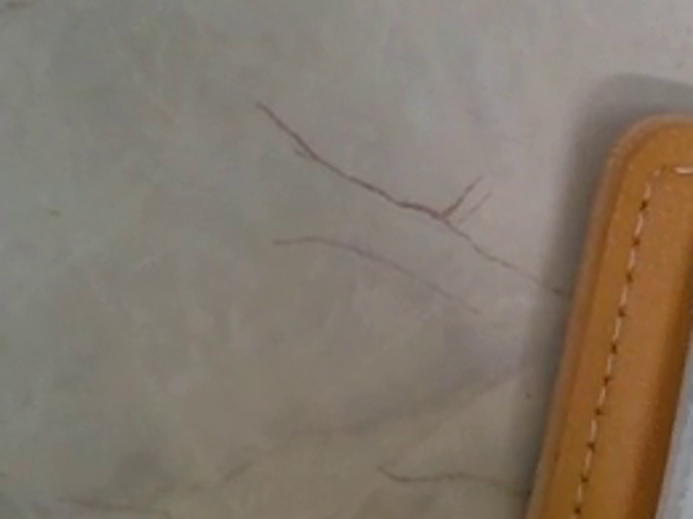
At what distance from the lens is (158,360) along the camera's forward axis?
8.1 centimetres

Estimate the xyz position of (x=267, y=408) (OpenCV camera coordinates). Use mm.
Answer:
(-6, 12, 83)

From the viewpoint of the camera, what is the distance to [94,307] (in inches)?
3.10

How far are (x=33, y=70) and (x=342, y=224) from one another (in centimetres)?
2.4

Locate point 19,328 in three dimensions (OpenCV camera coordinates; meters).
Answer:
(-0.023, 0.005, 0.078)

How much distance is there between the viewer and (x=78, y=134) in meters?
0.075

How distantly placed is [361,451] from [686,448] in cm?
2.8

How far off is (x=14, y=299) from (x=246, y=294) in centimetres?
1.6

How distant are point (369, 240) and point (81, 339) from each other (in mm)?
22

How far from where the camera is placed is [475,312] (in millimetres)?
84

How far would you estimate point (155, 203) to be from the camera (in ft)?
0.255

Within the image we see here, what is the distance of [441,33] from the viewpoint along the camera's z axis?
0.256 ft

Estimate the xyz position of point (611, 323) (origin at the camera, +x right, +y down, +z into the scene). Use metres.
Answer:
(0.022, 0.005, 0.085)

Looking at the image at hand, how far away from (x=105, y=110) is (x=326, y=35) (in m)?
0.016

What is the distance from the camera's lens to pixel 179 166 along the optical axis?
0.077 metres

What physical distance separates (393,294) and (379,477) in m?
0.016

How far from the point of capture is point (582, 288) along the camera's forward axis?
0.085m

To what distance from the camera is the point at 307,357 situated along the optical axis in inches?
3.26
